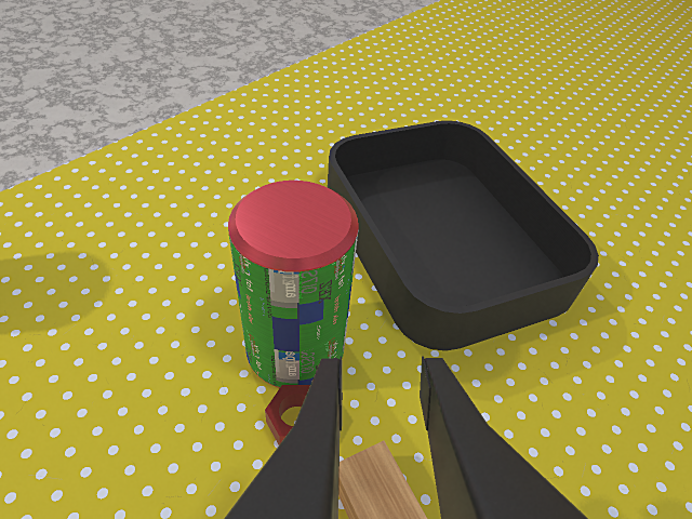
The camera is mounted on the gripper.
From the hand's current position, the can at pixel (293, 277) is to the left.
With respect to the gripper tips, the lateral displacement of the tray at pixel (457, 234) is 8.1 cm to the right.
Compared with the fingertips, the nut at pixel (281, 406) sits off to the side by 5.1 cm to the left.
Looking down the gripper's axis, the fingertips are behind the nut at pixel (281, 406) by 9.7 cm.
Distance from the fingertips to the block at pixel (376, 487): 11.9 cm.
